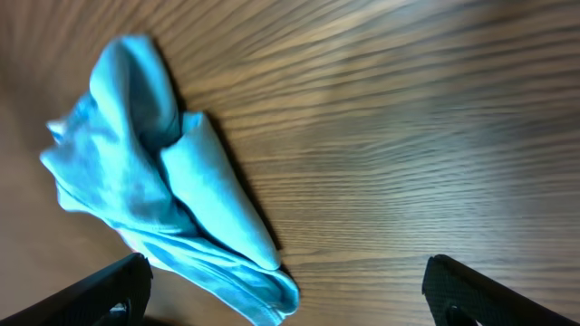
[request] What's the range from the camera to pixel (537, 302) in m? Format: JSON
[reply] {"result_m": 0.182}
[request] Range to pixel (221, 21) in m? Format: JSON
[reply] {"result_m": 0.184}
[request] Is pixel (78, 225) nearer than 0.3 m to the camera or not? Format: JSON
[reply] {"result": false}
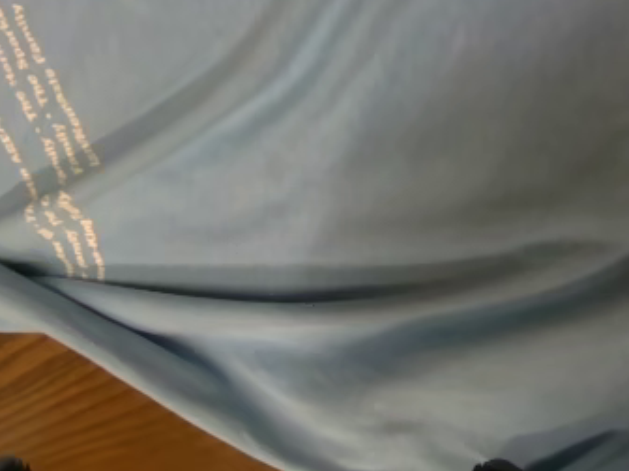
[request] What's the range from the camera to pixel (373, 313) in m? Format: JSON
[reply] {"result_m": 0.232}
[request] Range to pixel (94, 256) in m? Format: JSON
[reply] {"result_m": 0.253}
[request] Is pixel (272, 34) nearer than 0.1 m to the camera or not? Format: JSON
[reply] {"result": false}
